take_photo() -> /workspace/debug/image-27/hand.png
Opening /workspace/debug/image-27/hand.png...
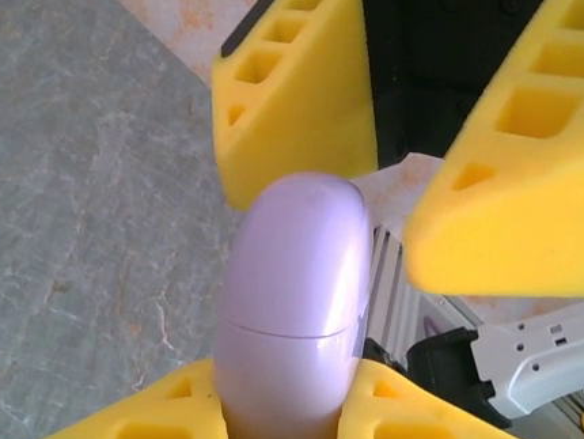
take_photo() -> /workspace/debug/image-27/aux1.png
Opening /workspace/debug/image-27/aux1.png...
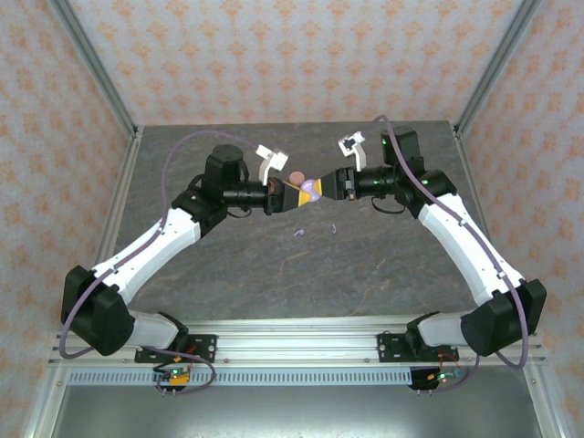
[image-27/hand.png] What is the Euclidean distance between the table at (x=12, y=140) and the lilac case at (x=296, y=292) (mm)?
435 mm

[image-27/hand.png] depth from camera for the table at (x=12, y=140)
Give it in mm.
432 mm

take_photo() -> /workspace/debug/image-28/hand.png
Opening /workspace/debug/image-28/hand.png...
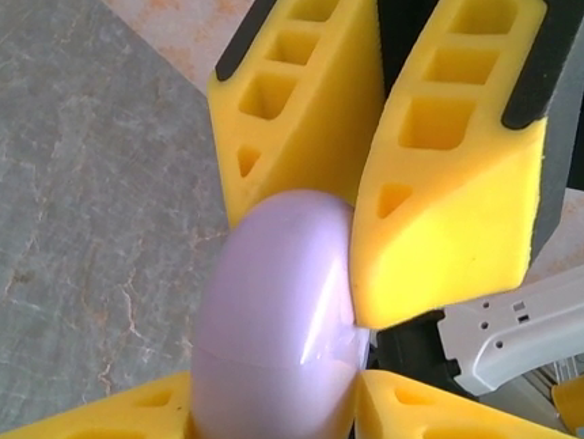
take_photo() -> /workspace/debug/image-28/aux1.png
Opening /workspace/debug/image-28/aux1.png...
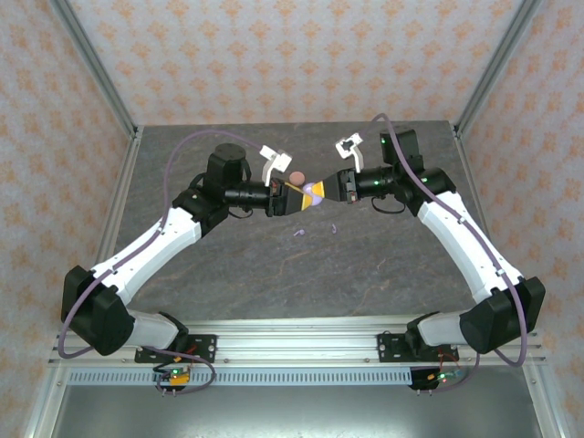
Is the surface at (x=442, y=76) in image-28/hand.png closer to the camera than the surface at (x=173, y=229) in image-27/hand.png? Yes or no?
Yes

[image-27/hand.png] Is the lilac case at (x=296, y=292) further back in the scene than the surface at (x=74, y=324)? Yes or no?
No

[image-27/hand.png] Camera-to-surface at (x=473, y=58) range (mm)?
145 mm

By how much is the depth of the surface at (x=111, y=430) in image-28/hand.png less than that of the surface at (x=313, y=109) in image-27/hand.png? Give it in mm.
58 mm

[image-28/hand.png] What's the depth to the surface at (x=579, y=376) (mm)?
833 mm

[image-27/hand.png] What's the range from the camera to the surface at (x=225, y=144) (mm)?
110 mm

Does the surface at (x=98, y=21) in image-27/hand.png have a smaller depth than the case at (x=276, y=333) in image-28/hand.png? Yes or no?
No

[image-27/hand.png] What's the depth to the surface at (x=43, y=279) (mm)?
388 mm

